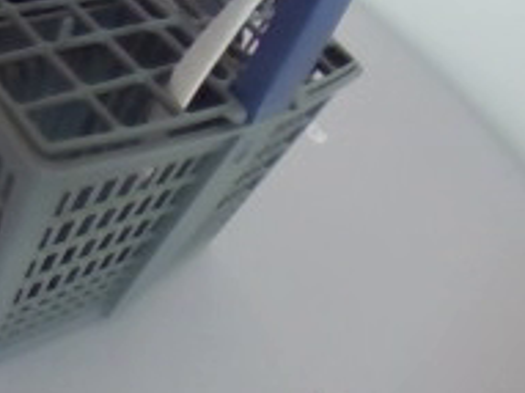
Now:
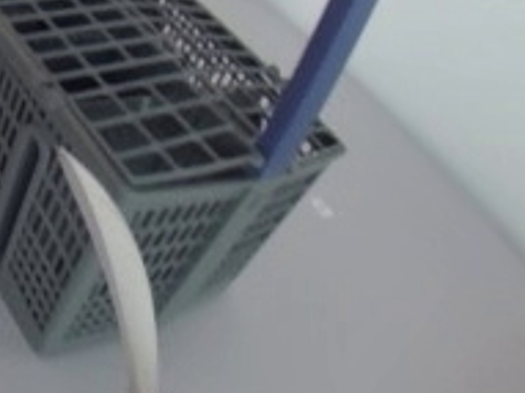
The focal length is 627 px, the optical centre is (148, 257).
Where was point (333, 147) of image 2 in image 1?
[346, 67]
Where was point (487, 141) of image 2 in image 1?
[493, 48]
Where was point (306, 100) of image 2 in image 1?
[319, 3]
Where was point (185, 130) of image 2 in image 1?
[126, 67]
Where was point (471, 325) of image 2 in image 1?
[491, 265]
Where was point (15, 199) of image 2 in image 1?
out of view
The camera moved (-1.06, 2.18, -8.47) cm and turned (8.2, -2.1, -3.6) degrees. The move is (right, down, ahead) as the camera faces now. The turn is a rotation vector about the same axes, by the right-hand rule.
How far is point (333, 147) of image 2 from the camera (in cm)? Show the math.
In image 1: (346, 67)
Lens distortion: too large to triangulate
Depth by eye ≈ 30.6 cm
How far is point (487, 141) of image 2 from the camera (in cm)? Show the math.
In image 1: (493, 48)
Lens distortion: too large to triangulate
Depth by eye ≈ 62.4 cm
